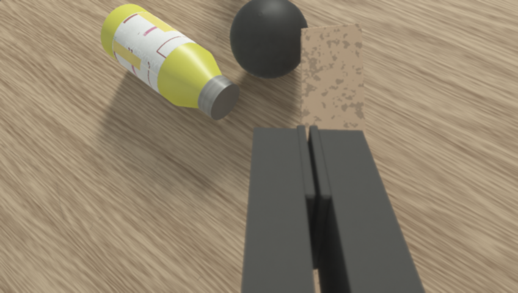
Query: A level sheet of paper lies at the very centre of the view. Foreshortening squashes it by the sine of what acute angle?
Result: ~70 degrees
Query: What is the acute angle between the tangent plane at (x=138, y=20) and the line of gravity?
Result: ~65 degrees
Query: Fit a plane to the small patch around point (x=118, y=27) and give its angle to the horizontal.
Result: ~9 degrees
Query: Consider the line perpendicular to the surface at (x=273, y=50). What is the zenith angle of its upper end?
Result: ~50 degrees
